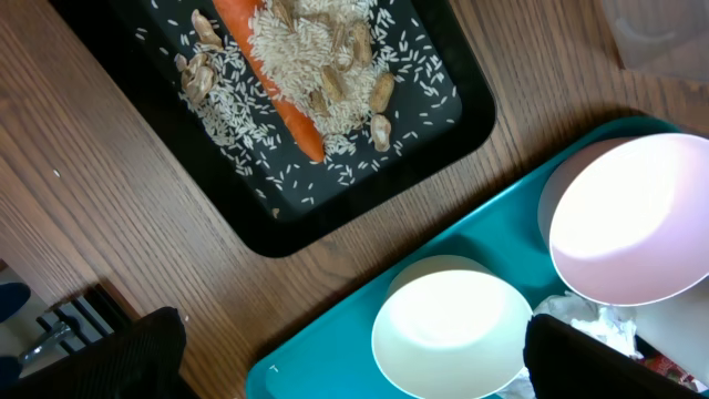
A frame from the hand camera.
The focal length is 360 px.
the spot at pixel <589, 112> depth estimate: 25.1 cm
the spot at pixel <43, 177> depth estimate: 27.9 cm
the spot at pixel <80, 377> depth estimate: 6.1 cm
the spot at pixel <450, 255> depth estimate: 28.8 cm
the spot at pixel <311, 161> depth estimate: 26.6 cm
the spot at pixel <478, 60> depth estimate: 23.9 cm
